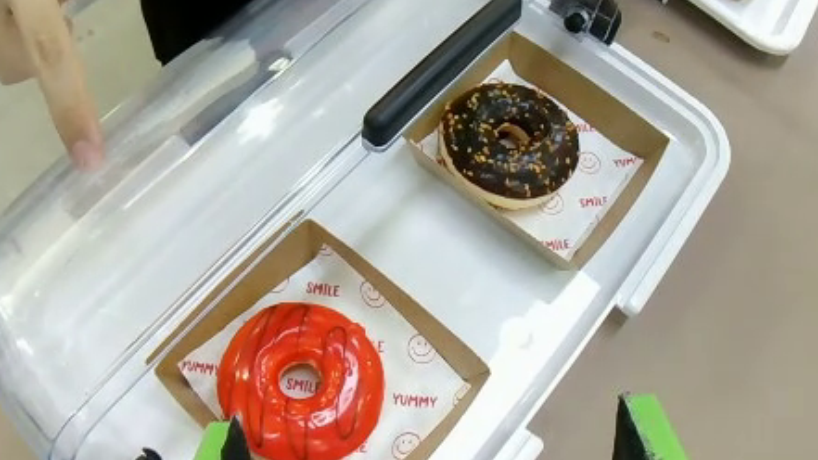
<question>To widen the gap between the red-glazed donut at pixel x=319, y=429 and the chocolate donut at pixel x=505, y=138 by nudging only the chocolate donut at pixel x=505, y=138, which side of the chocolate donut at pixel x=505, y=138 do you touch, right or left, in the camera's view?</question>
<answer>Left</answer>
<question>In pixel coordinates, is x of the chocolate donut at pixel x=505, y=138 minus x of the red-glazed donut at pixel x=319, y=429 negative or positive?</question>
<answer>Positive</answer>
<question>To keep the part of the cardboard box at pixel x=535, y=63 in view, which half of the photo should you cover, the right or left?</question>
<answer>Left</answer>
